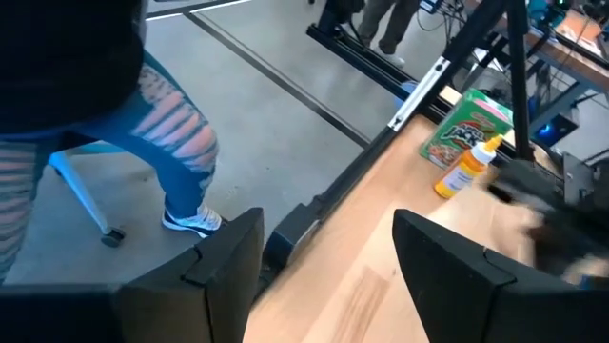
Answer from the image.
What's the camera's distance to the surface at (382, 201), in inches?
Roughly 16.7 in from the viewpoint.
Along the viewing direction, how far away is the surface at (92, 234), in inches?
The depth is 42.7 in.
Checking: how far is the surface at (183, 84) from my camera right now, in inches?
Roughly 67.6 in.
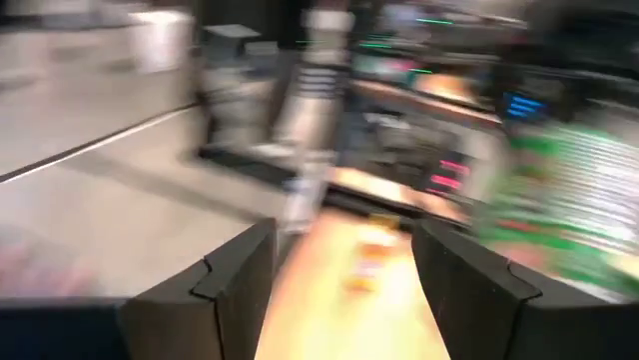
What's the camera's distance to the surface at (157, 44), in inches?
Roughly 142.6 in from the viewpoint.
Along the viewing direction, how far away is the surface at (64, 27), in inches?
The depth is 134.8 in.
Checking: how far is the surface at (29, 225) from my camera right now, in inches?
Roughly 59.6 in.
